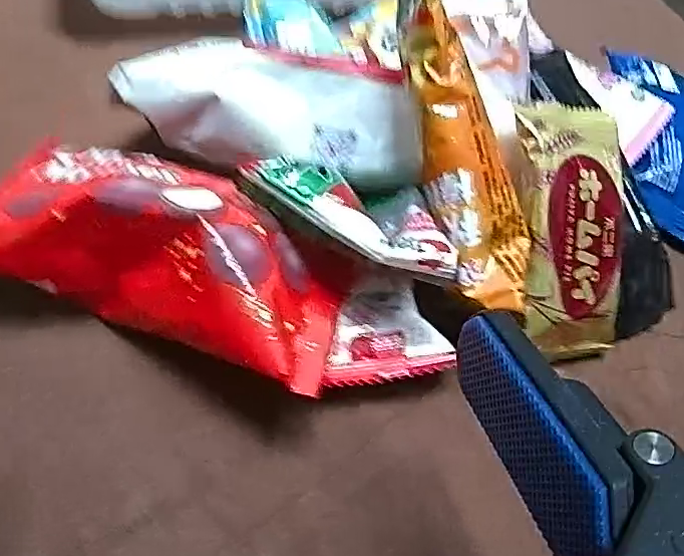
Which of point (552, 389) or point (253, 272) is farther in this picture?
point (253, 272)

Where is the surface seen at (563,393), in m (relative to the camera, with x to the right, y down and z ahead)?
(0.037, 0.020, 0.098)

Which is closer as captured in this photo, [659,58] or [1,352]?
[1,352]

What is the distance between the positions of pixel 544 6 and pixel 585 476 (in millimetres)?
457

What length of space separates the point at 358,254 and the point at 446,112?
0.195 ft

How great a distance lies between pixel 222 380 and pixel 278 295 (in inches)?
1.57

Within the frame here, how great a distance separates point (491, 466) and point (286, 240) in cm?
11.2

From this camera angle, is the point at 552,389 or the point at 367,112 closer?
the point at 552,389

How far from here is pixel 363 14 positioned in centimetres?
31.3

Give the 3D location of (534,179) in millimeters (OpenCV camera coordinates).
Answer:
(70, -32, 214)

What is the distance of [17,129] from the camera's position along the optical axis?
0.825 feet

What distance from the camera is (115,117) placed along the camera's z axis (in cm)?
27.1

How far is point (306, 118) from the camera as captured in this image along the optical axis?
250 millimetres

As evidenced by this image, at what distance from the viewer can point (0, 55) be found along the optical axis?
0.279 meters

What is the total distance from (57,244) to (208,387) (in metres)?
0.070

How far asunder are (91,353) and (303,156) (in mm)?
114

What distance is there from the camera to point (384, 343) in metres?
0.210

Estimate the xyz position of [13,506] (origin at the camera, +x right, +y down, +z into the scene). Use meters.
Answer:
(-0.095, 0.076, 0.164)

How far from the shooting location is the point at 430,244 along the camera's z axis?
7.74 inches

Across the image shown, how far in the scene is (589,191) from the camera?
0.212m

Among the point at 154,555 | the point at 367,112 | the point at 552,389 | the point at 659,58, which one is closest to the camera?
the point at 552,389

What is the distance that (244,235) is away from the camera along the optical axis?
19.2 cm

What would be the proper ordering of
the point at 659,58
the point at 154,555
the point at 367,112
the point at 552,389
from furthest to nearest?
1. the point at 659,58
2. the point at 367,112
3. the point at 154,555
4. the point at 552,389
